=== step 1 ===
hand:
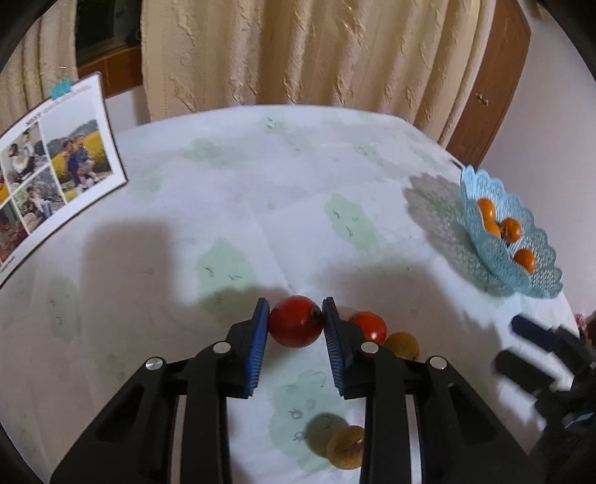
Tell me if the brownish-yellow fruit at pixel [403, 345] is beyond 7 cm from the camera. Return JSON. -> {"estimate": true}
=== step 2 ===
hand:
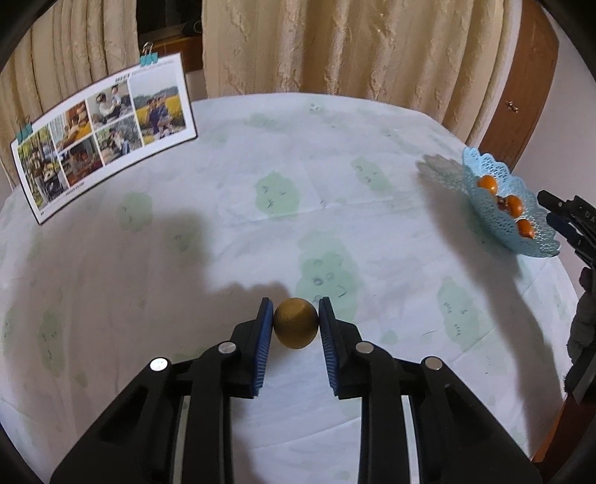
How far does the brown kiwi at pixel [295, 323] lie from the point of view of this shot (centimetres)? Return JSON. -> {"estimate_cm": 11.1}
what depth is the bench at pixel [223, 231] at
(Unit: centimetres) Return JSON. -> {"estimate_cm": 19.0}
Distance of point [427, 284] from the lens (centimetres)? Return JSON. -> {"estimate_cm": 17.3}
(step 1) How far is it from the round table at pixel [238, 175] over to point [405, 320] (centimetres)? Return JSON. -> {"estimate_cm": 20.8}
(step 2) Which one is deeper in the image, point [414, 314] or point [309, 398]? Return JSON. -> {"estimate": "point [414, 314]"}
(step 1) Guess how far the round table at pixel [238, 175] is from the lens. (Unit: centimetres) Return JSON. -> {"estimate_cm": 22.9}
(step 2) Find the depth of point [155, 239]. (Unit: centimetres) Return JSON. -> {"estimate_cm": 17.8}
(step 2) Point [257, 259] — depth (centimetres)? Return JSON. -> {"estimate_cm": 17.6}
